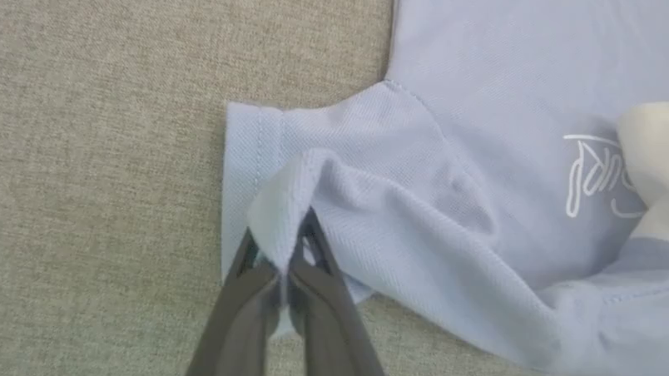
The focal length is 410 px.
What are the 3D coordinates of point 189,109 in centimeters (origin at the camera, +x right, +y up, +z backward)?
(-5.1, 2.8, -13.8)

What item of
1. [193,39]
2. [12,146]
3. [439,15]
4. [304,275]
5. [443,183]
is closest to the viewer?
[304,275]

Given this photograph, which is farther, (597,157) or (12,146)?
(597,157)

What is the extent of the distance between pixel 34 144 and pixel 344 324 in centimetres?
11.5

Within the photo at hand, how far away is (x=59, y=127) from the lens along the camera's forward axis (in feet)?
0.398

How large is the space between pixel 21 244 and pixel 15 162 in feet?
0.087

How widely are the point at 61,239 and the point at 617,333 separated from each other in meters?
0.202

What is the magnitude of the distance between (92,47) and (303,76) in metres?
0.076

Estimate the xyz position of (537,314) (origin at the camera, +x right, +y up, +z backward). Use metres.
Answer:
(0.069, -0.044, -0.153)

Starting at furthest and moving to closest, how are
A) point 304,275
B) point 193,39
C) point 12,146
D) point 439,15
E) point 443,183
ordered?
point 439,15 → point 443,183 → point 193,39 → point 12,146 → point 304,275

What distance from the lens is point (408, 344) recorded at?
155 millimetres

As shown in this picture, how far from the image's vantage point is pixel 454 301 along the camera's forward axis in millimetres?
154

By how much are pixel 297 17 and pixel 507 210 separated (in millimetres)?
115

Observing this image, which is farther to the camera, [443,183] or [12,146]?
[443,183]

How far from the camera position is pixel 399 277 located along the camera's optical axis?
14.6 centimetres

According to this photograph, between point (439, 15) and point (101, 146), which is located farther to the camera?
point (439, 15)

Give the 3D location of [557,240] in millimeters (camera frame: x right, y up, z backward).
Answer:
(92, -22, -185)

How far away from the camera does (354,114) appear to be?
0.505 ft

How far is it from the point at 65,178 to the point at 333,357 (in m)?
0.105

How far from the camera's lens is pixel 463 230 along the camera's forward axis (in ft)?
0.487

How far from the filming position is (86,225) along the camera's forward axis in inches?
4.71

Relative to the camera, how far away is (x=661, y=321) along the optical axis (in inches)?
6.81

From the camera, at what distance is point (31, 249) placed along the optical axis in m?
0.113
